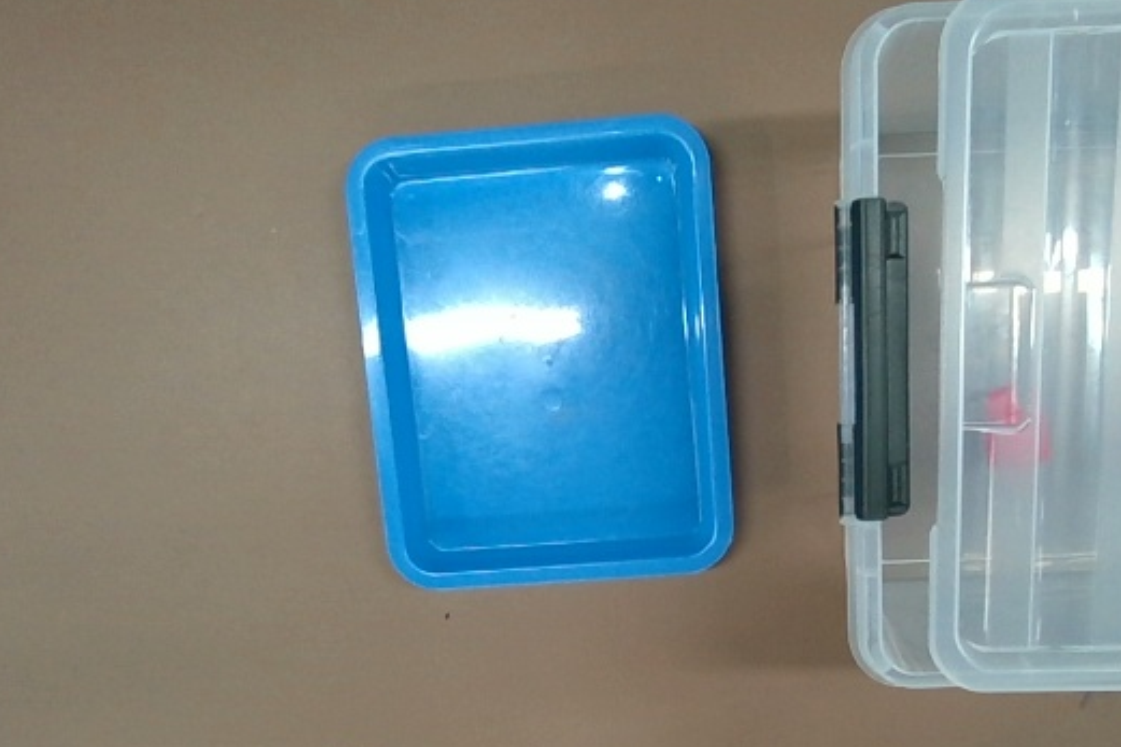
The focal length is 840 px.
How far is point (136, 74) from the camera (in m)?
0.610
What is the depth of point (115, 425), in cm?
64.8
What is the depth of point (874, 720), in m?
0.672
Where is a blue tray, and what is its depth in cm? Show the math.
Location: (538, 259)
Edge pixels: (524, 127), (563, 580)
Apparent size = sqrt((563 - 524)**2 + (580 - 127)**2) = 455 px
Actual size ~ 32.7 cm
Distance = focal length * actual size / apparent size = 840 * 32.7 / 455 = 60.4 cm
